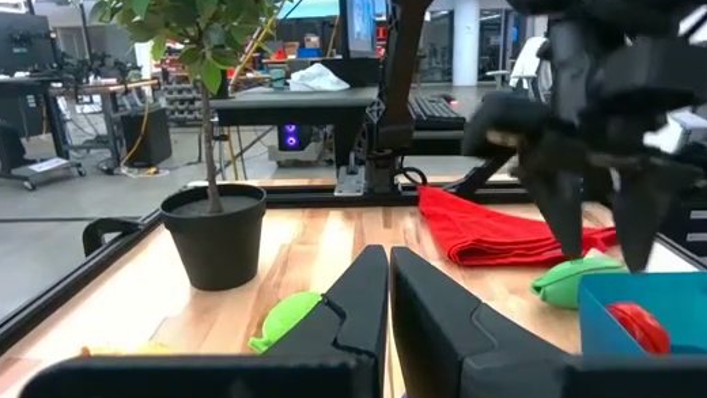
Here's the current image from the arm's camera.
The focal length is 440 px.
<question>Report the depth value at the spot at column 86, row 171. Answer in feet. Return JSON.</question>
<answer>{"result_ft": 12.9}</answer>
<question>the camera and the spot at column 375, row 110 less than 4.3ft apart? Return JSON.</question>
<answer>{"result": true}</answer>
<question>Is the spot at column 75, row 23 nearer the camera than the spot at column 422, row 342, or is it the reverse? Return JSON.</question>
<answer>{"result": "spot at column 422, row 342"}</answer>
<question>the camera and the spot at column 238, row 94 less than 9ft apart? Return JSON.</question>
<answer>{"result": true}</answer>
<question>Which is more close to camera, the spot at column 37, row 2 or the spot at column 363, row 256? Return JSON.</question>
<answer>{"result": "spot at column 363, row 256"}</answer>
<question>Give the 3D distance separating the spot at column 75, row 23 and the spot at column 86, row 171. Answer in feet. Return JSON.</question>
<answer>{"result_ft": 4.5}</answer>
